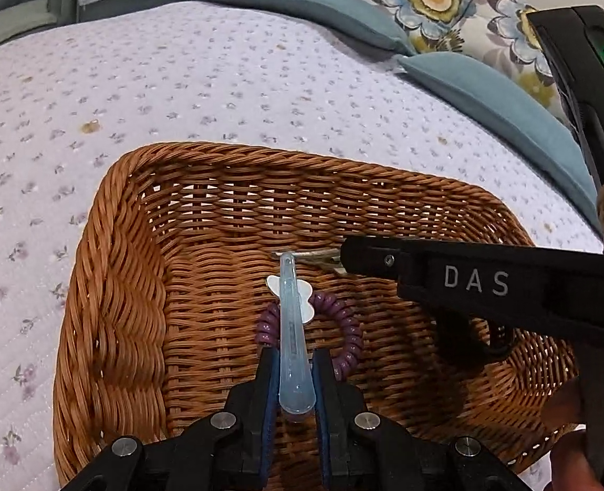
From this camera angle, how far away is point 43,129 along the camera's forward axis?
228mm

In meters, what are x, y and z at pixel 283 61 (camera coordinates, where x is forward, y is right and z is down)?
(0.505, -0.031, -0.325)

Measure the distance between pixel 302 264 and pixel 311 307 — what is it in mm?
45

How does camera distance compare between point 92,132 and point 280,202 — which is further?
point 92,132

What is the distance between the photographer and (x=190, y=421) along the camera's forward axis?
0.120m

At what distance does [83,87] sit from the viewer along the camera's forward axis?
29.3 centimetres

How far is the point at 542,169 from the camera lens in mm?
540

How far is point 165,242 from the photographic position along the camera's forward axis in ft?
0.569

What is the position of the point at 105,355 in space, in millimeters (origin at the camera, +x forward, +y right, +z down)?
(92, -68, 36)

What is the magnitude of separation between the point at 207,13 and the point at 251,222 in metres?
0.734

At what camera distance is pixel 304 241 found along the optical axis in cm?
20.7

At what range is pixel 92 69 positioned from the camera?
13.01 inches

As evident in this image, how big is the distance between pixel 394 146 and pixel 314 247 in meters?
0.265

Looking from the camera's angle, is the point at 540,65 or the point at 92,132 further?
the point at 540,65

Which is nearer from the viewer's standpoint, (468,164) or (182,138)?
(182,138)

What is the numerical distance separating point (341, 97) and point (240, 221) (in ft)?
1.195

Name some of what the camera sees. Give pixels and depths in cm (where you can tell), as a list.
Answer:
- purple coil hair tie (347, 334)
- pale blue hair clip (292, 334): 12.9 cm
- bed (43, 124): 23.2 cm
- wicker basket (116, 292): 11.1 cm

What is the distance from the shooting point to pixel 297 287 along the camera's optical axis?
154 mm
